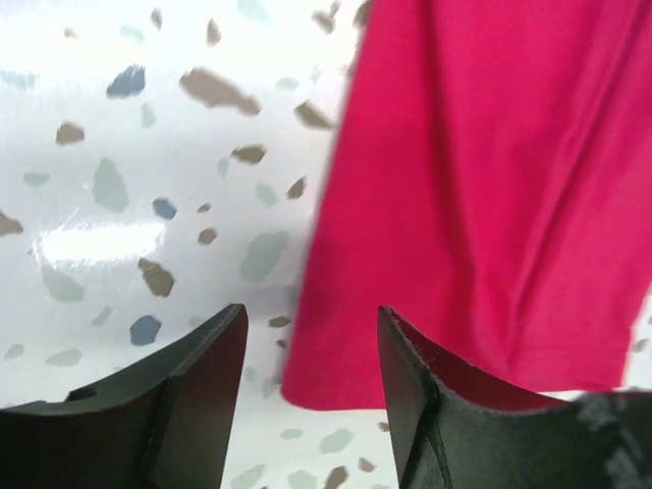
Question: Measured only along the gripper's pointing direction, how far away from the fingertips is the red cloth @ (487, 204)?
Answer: about 2.5 in

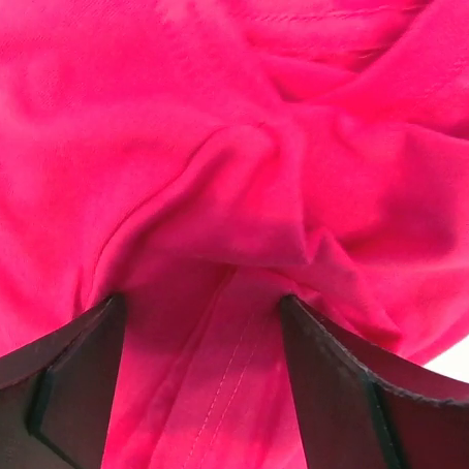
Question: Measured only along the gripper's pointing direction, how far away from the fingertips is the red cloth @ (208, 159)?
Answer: about 0.8 in

